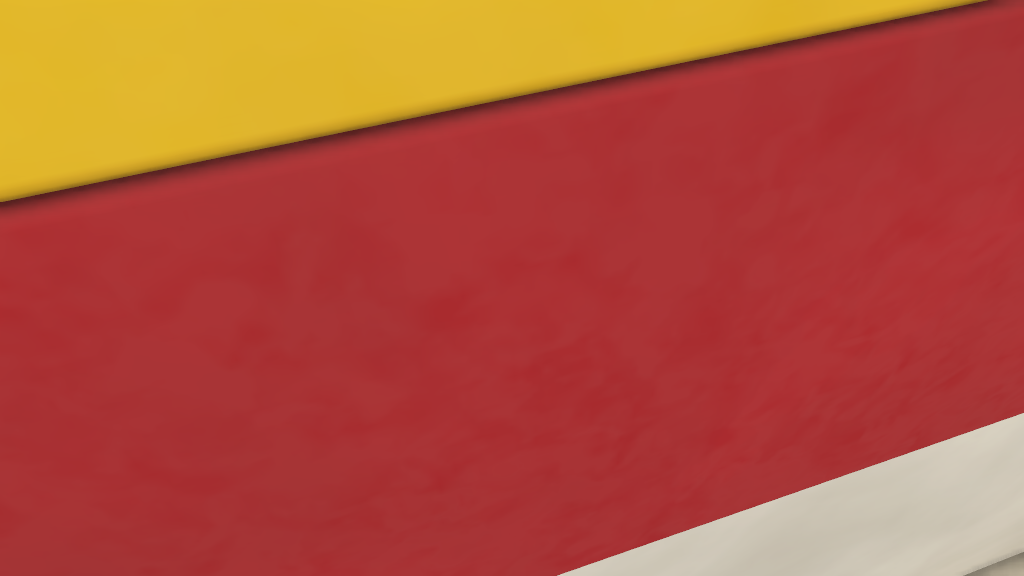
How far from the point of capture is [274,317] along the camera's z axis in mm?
269

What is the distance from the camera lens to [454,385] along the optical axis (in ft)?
1.09

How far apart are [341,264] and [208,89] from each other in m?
0.08

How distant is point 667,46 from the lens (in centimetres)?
23.6

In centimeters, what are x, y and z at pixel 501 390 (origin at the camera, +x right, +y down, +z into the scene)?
(-0.5, 5.2, 34.8)

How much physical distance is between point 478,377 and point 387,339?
5.7cm

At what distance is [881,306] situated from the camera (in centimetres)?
41.1

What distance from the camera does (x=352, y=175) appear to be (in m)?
0.24

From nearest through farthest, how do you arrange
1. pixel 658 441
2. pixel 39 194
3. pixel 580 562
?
pixel 39 194
pixel 658 441
pixel 580 562

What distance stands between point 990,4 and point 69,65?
33.1 cm

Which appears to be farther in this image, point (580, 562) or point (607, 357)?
point (580, 562)

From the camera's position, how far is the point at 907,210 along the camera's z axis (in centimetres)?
35.4

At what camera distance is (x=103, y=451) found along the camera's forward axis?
289mm

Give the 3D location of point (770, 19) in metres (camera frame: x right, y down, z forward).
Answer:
(0.091, -0.094, 0.242)

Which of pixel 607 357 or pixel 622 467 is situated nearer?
pixel 607 357

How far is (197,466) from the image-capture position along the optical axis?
31.4 cm

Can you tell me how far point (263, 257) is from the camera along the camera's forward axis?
0.816ft

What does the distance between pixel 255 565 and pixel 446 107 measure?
0.29m

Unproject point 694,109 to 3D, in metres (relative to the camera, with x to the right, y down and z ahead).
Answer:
(0.070, -0.068, 0.265)

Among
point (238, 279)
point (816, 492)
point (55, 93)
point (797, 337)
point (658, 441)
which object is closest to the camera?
point (55, 93)

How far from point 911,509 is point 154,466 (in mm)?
925

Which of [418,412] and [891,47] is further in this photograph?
[418,412]

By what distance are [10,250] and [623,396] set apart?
28.8 cm
